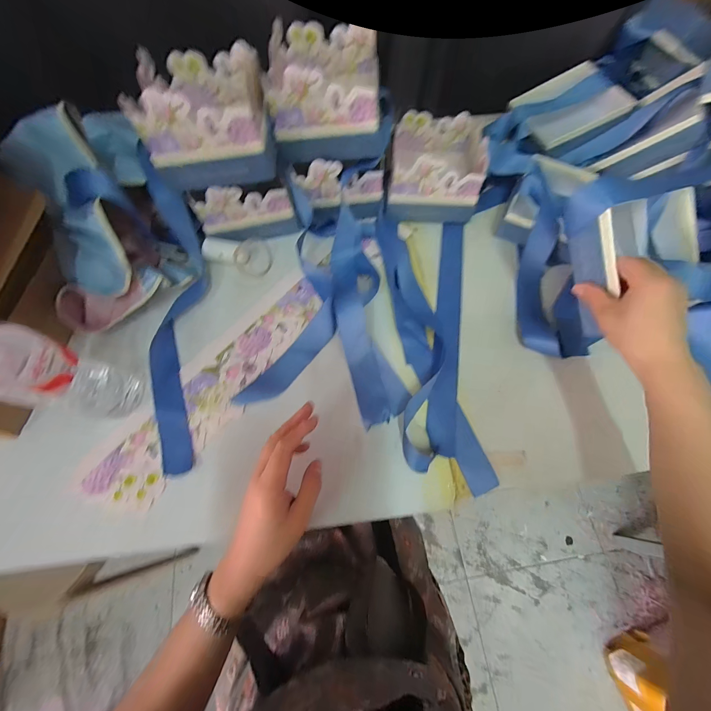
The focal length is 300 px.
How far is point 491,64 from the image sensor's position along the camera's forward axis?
555 millimetres

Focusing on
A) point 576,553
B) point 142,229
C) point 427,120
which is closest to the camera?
point 142,229

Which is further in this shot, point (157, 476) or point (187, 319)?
point (187, 319)

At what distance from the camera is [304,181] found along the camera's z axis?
43.8cm

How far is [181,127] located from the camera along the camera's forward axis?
0.334 m

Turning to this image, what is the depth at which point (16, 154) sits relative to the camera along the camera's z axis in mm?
357

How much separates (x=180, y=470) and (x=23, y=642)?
3.565ft

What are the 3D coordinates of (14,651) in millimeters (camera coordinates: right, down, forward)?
(-951, 825, 835)

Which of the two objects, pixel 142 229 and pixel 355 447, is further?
pixel 142 229

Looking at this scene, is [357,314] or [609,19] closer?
[357,314]

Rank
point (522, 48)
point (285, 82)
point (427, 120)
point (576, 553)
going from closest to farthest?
point (285, 82)
point (427, 120)
point (522, 48)
point (576, 553)

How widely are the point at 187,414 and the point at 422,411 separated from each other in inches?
12.21

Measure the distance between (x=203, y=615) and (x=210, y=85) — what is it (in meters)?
0.616

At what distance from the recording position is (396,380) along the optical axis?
16.21 inches

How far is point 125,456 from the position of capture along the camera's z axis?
37.7 centimetres

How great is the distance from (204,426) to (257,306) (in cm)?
18.4

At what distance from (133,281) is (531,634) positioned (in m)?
1.318

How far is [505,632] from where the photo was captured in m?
0.882

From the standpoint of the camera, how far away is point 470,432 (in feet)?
1.283

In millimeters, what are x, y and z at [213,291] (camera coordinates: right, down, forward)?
(-221, -99, 466)

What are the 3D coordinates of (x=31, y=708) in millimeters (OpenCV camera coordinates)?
(-917, 1001, 847)

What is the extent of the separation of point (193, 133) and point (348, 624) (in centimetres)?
62.4

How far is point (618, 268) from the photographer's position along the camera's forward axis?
1.018ft
